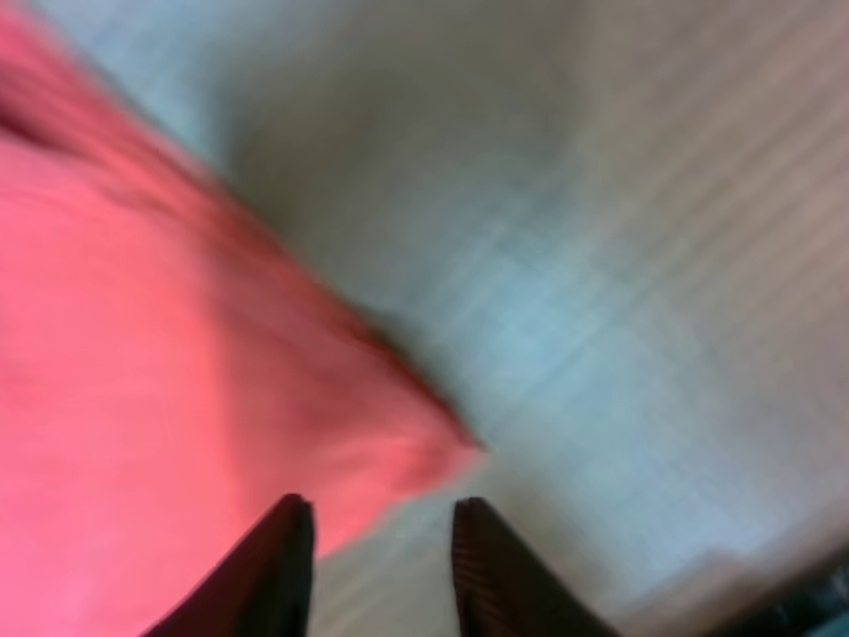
(1) Tell me whether the jaws would still fall short of the red cloth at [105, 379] once pushed 30 mm along their axis. Yes or no?
Solution: Yes.
(2) distance left right from fingers to the red cloth (millimetres)? Count right as positive.
Solution: -75
